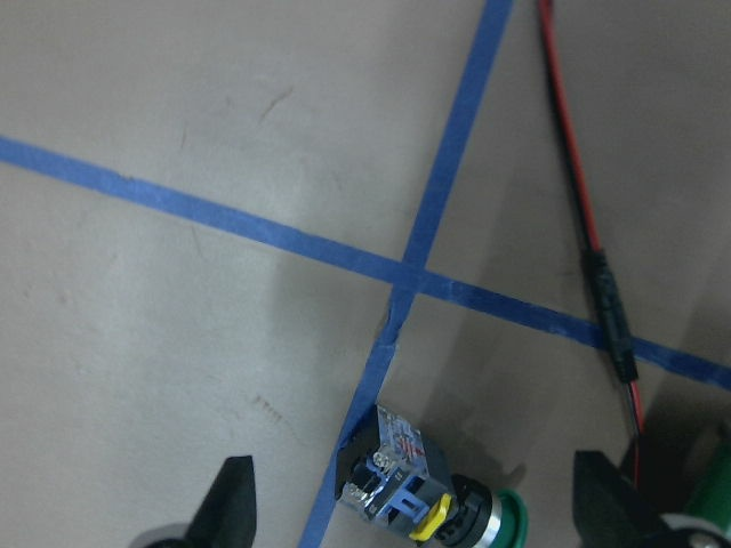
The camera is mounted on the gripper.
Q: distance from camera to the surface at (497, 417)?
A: The surface at (497, 417) sits 234 mm from the camera.
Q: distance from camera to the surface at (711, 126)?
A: The surface at (711, 126) sits 203 mm from the camera.
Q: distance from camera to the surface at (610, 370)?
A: The surface at (610, 370) sits 229 mm from the camera.
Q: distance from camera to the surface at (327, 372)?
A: The surface at (327, 372) sits 227 mm from the camera.
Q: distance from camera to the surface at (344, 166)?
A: The surface at (344, 166) sits 204 mm from the camera.
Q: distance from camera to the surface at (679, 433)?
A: The surface at (679, 433) sits 238 mm from the camera.
